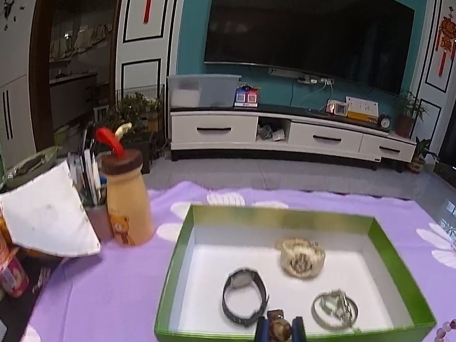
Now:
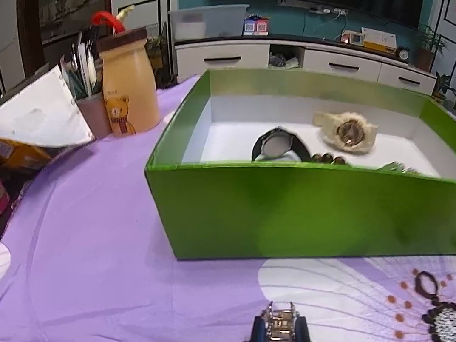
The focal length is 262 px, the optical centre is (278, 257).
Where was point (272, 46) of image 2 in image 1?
[261, 118]
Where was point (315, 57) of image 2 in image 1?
[301, 130]
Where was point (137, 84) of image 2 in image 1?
[135, 206]
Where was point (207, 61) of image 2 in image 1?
[199, 130]
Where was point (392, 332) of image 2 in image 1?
out of view
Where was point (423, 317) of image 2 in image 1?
out of view
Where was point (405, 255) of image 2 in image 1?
out of view
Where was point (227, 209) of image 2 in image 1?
out of view
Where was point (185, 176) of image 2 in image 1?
[178, 337]
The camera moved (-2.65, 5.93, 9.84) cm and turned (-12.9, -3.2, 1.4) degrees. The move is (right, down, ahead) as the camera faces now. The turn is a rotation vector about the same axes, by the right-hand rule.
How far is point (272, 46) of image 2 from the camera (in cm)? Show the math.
In image 1: (261, 118)
Lens distortion: too large to triangulate
Depth by eye ≈ 133.0 cm
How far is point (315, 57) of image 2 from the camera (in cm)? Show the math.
In image 1: (301, 130)
Lens distortion: too large to triangulate
Depth by eye ≈ 137.4 cm
